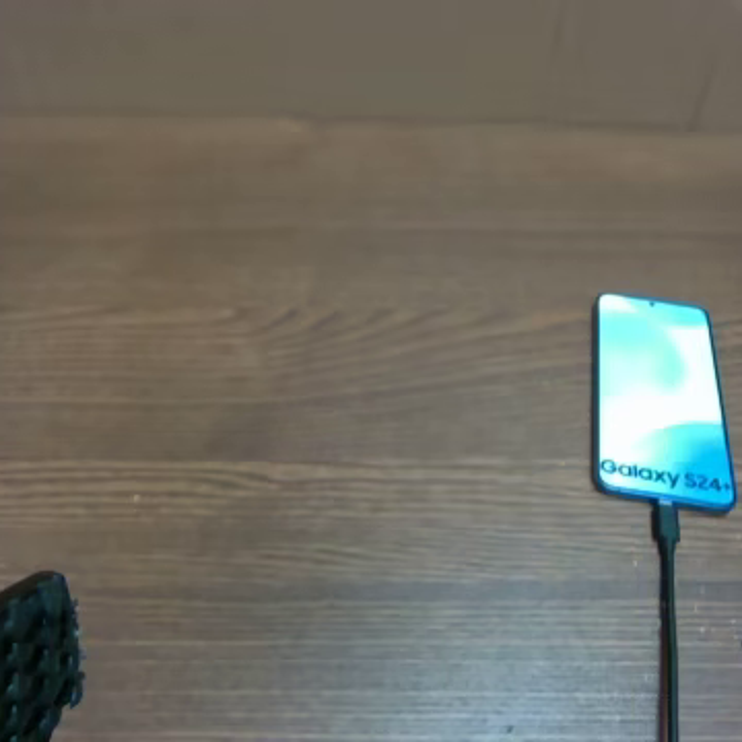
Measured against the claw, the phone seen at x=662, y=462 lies right.
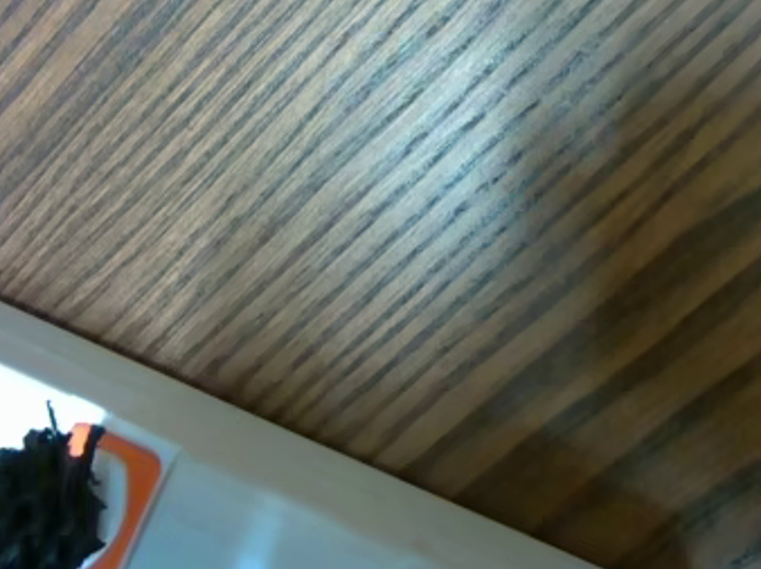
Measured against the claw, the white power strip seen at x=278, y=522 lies left.
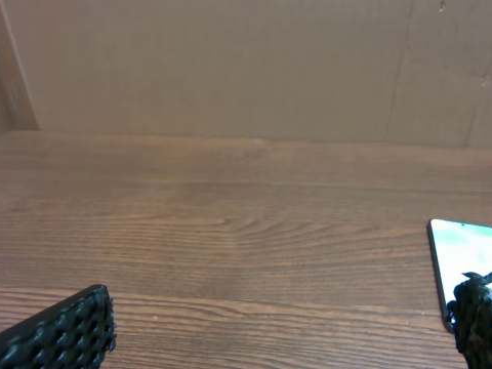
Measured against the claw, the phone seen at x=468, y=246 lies right.
